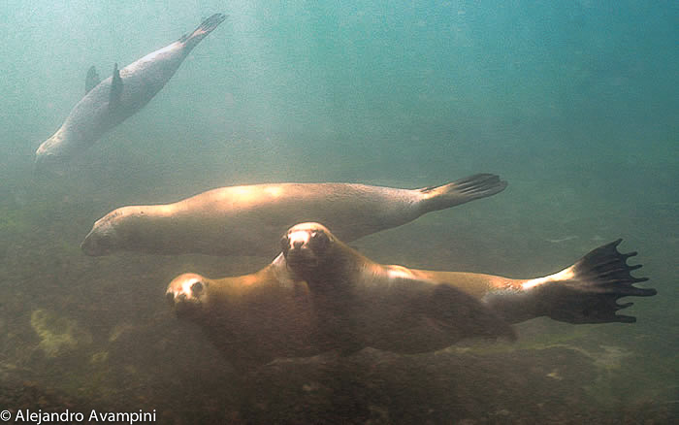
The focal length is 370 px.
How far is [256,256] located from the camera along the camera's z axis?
1.99 m

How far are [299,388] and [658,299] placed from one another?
219cm

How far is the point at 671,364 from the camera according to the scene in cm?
140

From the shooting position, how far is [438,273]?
1.43m

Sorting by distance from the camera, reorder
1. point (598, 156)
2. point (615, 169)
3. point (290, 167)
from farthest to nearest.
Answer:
point (598, 156), point (615, 169), point (290, 167)

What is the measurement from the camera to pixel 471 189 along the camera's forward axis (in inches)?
102

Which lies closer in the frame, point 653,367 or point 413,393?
point 413,393

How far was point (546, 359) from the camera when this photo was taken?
1.33 metres

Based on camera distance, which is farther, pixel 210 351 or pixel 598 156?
pixel 598 156

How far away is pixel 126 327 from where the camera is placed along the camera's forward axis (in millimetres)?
1508

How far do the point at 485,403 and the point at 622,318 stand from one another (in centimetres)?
69

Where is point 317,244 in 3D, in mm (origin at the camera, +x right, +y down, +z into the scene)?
(-69, 100, 1186)

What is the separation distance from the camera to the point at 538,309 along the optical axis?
1375mm

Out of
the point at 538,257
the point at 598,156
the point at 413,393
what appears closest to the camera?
the point at 413,393

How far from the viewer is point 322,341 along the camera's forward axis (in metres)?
1.17

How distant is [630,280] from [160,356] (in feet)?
5.68

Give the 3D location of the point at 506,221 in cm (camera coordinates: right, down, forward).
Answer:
(157, 9, 351)

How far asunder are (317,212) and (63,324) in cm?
123

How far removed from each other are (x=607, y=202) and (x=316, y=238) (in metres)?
4.56

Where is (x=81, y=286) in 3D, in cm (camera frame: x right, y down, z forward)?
(-130, 37, 188)

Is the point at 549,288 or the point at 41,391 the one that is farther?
the point at 549,288

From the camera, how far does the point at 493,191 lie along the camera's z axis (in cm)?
262

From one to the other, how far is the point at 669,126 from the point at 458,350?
17771mm
